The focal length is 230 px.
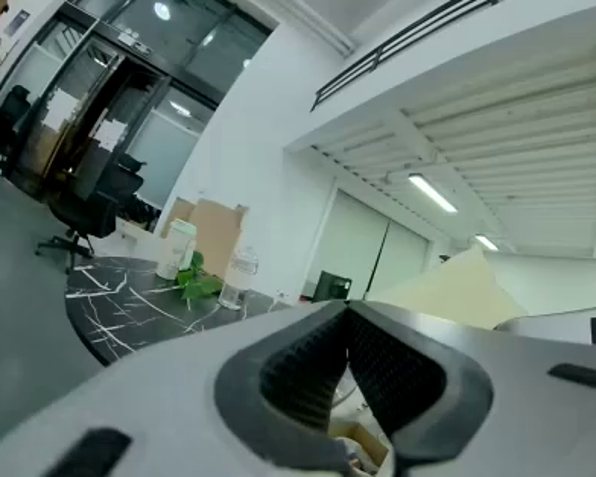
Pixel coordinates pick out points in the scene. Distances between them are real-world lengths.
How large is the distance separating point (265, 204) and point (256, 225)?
1.138 ft

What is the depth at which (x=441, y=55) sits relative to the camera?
105.3 centimetres

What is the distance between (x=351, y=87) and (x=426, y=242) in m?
4.603

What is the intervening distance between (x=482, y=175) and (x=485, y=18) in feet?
7.057

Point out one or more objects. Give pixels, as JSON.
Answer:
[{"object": "bread", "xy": [466, 293]}]

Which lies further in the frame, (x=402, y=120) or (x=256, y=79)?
(x=256, y=79)

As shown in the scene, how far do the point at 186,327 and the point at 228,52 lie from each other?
14.111 feet

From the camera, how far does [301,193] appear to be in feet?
12.198

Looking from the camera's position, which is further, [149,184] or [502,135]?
[149,184]

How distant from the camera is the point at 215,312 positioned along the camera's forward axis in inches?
25.37

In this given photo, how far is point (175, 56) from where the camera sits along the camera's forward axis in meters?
2.796

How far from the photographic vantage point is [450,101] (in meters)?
1.547

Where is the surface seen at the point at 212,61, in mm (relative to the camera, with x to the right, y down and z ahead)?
(-1543, -2770, 3037)

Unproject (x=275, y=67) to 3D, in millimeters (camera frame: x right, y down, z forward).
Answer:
(-481, -2790, 3188)

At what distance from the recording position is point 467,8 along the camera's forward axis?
43.67 inches

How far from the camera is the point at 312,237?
3.880 metres

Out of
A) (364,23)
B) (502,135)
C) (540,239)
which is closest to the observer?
(502,135)

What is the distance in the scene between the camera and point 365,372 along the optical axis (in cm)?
9.5
